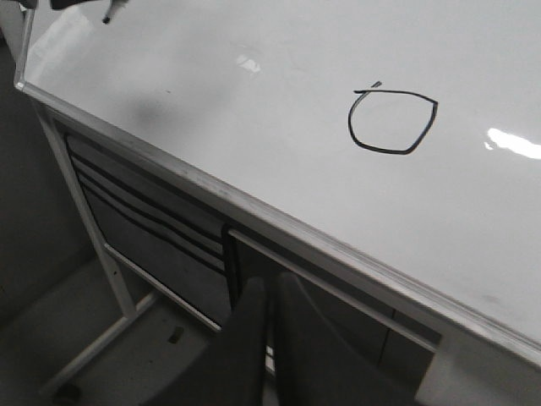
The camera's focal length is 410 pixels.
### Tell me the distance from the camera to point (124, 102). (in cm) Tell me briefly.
56.4 cm.

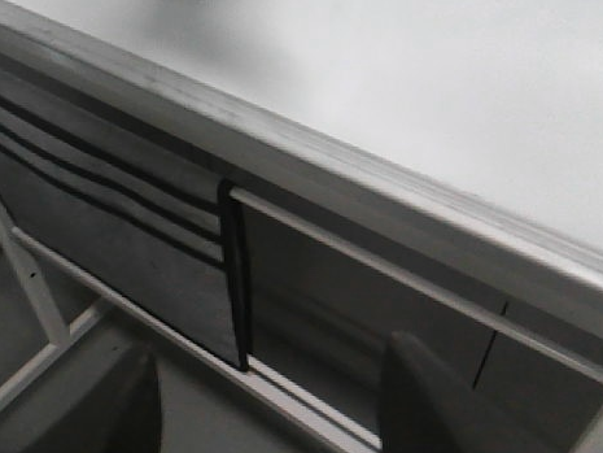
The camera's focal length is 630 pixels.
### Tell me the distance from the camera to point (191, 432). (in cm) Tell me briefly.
111.5 cm.

